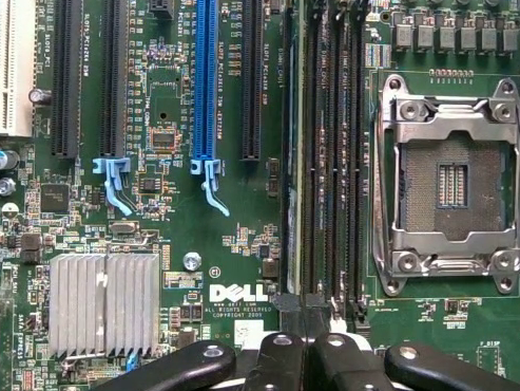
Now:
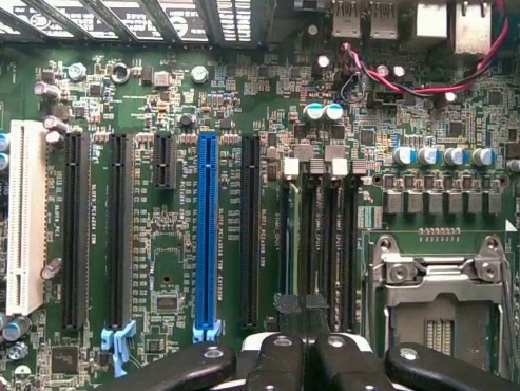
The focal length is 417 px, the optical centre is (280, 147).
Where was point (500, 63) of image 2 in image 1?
out of view
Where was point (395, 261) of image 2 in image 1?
[405, 98]
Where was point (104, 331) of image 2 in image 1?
[96, 160]
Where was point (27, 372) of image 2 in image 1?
[15, 210]
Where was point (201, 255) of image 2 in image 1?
[200, 83]
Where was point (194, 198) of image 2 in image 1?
[193, 28]
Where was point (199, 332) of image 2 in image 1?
[197, 162]
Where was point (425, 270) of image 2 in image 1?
[437, 109]
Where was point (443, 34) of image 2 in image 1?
out of view
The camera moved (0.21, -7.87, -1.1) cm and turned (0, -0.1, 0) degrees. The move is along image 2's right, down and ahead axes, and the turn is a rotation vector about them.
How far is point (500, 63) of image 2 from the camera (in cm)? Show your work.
Match in image 1: out of view, so can't triangulate
Depth ~ 21.5 cm
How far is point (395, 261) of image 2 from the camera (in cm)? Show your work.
Match in image 1: (405, 98)
Lens distortion: small
Without the rotation = (405, 98) rotated by (0, 0.1, 0) degrees = (406, 98)
Parallax in y = 98 - 261 = -163 px
Pixels from centre = 98 - 147 = -49 px
Depth = (focal length * move down - pixels from centre * move ahead) / parallax = (417 * (-7.87) - (-49) * (-1.1)) / (-163) = (-3281.79 - 53.9) / (-163) = -3335.69 / (-163) = 20.5 cm
